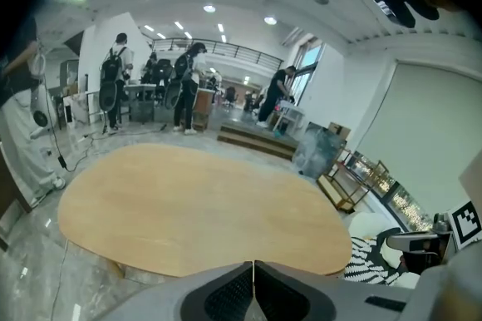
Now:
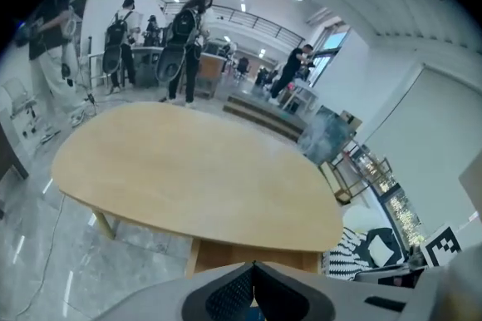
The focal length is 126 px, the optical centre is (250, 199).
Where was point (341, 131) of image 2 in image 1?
[332, 143]
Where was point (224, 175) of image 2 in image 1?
[229, 212]
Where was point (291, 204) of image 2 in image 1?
[296, 231]
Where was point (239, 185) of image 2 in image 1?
[244, 220]
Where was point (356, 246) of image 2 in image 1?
[367, 253]
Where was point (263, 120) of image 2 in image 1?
[257, 145]
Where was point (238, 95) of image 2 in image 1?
[230, 123]
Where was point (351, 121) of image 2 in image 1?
[340, 132]
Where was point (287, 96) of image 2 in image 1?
[275, 117]
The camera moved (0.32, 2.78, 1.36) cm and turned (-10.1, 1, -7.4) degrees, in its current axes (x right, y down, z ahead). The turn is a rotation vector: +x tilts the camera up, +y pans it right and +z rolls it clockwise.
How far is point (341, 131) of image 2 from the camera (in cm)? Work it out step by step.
Match in image 1: (332, 143)
Lens distortion: too large to triangulate
Estimated depth ≈ 142.9 cm
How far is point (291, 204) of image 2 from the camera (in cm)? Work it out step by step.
Match in image 1: (296, 231)
Lens distortion: small
With the camera's turn undone = (296, 231) rotated by (10.1, -1, 7.4) degrees = (289, 213)
Shift in y = 213 - 204 = 9 px, too small to triangulate
Estimated depth ≈ 32.6 cm
